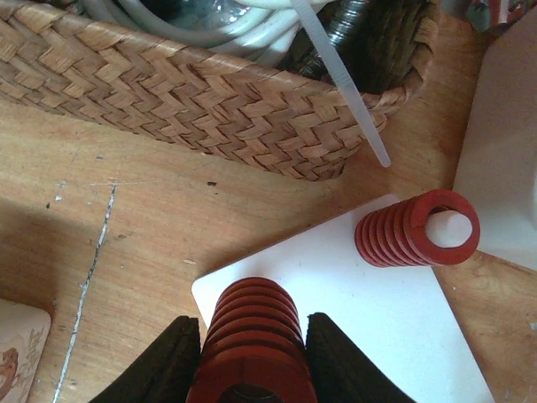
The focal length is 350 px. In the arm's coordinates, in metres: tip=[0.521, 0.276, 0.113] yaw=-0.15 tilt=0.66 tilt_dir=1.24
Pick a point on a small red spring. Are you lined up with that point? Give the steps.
Small red spring: at (392, 239)
Going straight down, the gripper lands at: (253, 330)
Gap right in the picture ≈ 0.062 m
Gap up in the picture ≈ 0.030 m
Picture right, in the arm's axes = (cos(yaw), sin(yaw)) = (cos(-0.15), sin(-0.15)) = (0.989, -0.149)
Picture up, in the arm's axes = (-sin(yaw), cos(yaw)) = (0.149, 0.989)
Move = gap right * picture right + gap up * picture up = 0.062 * (0.989, -0.149) + 0.030 * (0.149, 0.989) = (0.066, 0.020) m
New position = tip + move = (0.521, 0.276) + (0.066, 0.020) = (0.587, 0.296) m
Distance to move = sqrt(0.066^2 + 0.020^2) = 0.069 m
Lined up (within 0.02 m)? 0.069 >= 0.02, so no
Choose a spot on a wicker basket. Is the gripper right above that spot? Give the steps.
Wicker basket: at (51, 59)
Going straight down, the gripper lands at: (253, 330)
Gap right in the picture ≈ -0.071 m
Gap up in the picture ≈ 0.091 m
Picture right, in the arm's axes = (cos(yaw), sin(yaw)) = (cos(-0.15), sin(-0.15)) = (0.989, -0.149)
Picture up, in the arm's axes = (-sin(yaw), cos(yaw)) = (0.149, 0.989)
Move = gap right * picture right + gap up * picture up = -0.071 * (0.989, -0.149) + 0.091 * (0.149, 0.989) = (-0.057, 0.101) m
New position = tip + move = (0.521, 0.276) + (-0.057, 0.101) = (0.464, 0.377) m
Distance to move = sqrt((-0.057)^2 + 0.101^2) = 0.116 m
Lined up (within 0.02 m)? 0.116 >= 0.02, so no
